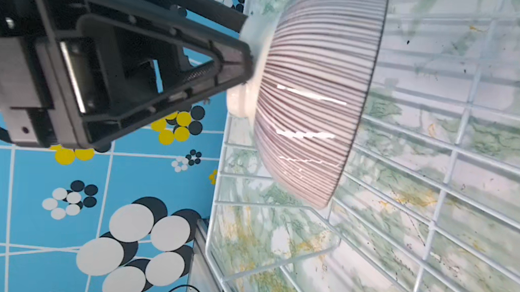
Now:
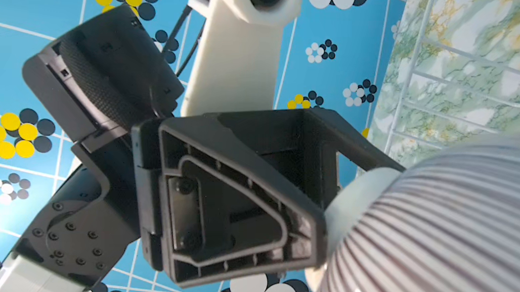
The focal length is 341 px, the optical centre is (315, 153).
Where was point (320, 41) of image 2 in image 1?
out of view
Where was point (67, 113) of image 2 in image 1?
moved
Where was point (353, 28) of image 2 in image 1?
out of view
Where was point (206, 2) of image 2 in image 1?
moved
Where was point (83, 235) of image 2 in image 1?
moved
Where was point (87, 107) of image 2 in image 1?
moved
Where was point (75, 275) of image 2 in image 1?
moved
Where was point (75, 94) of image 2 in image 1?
moved
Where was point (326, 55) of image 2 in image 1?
out of view
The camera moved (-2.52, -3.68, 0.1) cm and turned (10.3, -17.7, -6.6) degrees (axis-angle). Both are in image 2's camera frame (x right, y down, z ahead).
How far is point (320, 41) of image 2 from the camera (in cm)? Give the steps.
In image 1: out of view, so can't triangulate
Depth: about 67.3 cm
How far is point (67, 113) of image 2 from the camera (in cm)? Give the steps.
In image 1: it moved, so can't triangulate
Depth: about 20.2 cm
